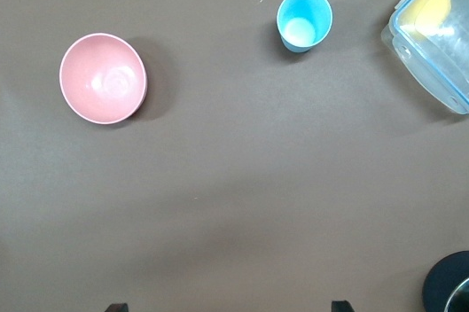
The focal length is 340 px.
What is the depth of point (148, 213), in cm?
60.6
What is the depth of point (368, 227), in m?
0.593
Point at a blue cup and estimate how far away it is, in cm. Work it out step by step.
Position in the image: (304, 18)
Edge pixels: (279, 32), (330, 6)
Span in pixels = sqrt((330 - 279)^2 + (32 - 6)^2) = 57 px
True span ≈ 8.4 cm
Depth = focal length * true span / span in pixels = 340 * 8.4 / 57 = 50.1 cm
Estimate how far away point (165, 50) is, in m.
0.564
